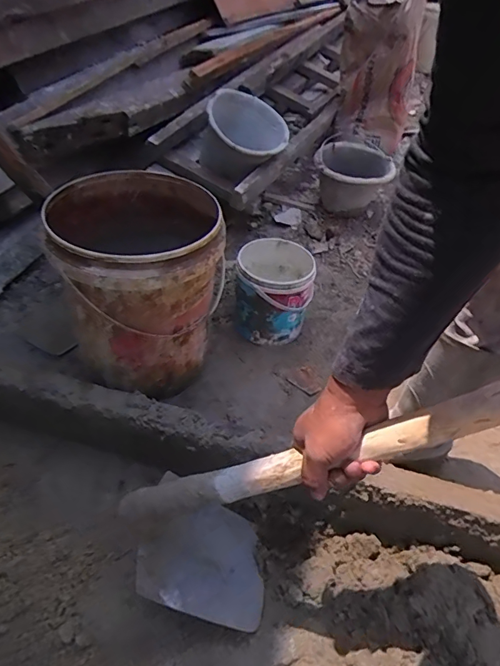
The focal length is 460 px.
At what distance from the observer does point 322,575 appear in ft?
2.279

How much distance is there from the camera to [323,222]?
4.794 ft

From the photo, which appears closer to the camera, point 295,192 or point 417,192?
point 417,192

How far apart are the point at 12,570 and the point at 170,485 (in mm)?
301

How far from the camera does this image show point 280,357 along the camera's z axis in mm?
1058

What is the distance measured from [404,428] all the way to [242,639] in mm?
440

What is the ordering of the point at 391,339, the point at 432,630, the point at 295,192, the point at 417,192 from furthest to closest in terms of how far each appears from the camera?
the point at 295,192 > the point at 432,630 > the point at 391,339 > the point at 417,192

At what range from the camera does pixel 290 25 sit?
2.176 m

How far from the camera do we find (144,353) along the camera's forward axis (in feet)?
2.728

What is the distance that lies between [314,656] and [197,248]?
0.621m

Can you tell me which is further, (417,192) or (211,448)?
(211,448)

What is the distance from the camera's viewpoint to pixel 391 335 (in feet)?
1.278

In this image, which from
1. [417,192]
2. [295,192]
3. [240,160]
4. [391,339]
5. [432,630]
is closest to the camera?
[417,192]

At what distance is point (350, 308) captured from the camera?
122.0 cm

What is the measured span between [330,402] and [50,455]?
0.627m

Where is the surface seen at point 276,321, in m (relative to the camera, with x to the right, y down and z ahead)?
(0.059, -0.026, 1.020)

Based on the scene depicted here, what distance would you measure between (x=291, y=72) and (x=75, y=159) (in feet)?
4.070

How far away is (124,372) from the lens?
859 mm

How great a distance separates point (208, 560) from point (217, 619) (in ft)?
0.249

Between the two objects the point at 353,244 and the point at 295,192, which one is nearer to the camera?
the point at 353,244

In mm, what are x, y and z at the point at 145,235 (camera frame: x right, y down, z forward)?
(-213, -199, 926)

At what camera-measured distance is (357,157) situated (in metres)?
1.528

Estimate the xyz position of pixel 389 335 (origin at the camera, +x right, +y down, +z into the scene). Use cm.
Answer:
(11.9, 0.2, 39.0)
